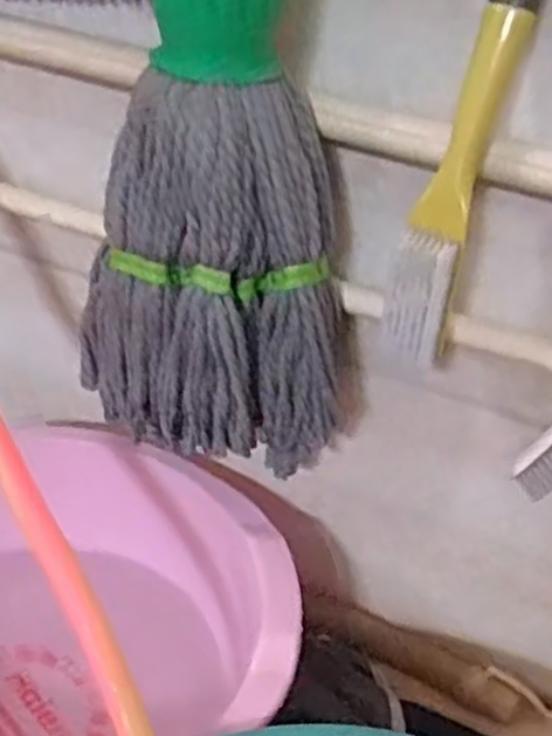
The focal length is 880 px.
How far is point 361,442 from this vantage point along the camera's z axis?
2.368ft

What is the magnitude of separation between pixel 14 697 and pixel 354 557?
32.1 cm

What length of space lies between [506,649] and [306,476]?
0.776ft

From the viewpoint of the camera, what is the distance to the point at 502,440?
655 mm

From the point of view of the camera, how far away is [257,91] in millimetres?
504

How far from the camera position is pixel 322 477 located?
0.756 meters

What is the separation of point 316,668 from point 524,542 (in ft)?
0.740

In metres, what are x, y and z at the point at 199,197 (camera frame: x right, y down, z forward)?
(-0.043, -0.092, 0.515)

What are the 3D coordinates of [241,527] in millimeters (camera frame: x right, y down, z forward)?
(-27, 126, 679)

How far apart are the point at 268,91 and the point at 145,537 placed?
40.1cm

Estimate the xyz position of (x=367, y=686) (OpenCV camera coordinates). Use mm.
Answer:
(84, 289, 765)

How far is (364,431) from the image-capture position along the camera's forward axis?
0.715 m

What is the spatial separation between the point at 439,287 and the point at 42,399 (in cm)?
46.9

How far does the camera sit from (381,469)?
2.385 feet

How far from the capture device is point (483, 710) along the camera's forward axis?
2.477 feet

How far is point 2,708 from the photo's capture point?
0.699 m

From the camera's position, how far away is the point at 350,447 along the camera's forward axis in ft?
2.392
